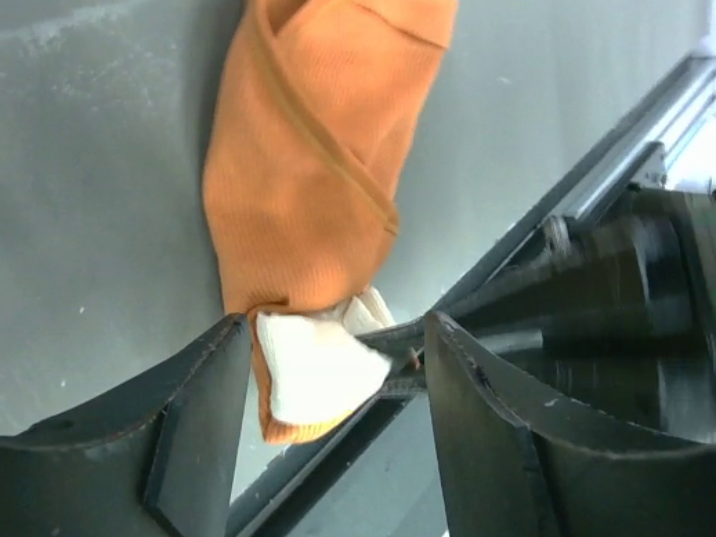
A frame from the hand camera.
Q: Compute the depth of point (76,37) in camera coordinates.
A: 141 millimeters
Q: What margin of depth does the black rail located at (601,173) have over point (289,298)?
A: 250 millimeters
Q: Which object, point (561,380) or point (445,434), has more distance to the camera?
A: point (561,380)
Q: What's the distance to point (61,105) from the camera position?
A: 142 millimeters
